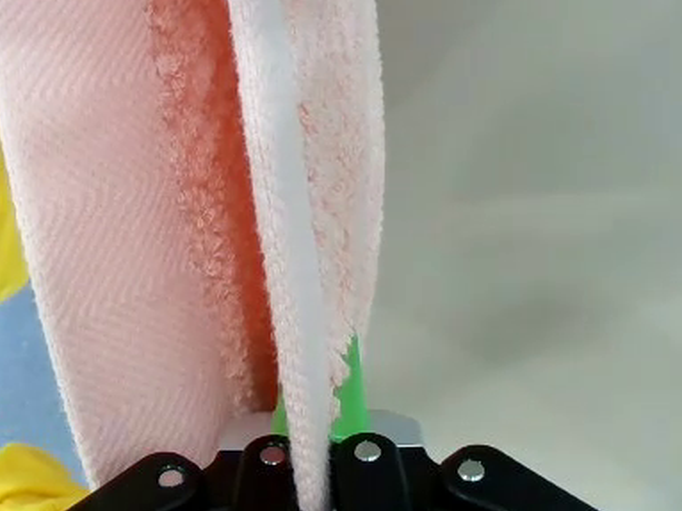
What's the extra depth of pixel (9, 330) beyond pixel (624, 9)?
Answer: Estimated 131.9 centimetres.
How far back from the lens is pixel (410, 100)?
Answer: Roughly 47.2 centimetres from the viewpoint.
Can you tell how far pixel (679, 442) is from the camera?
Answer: I'd say 51.0 centimetres.
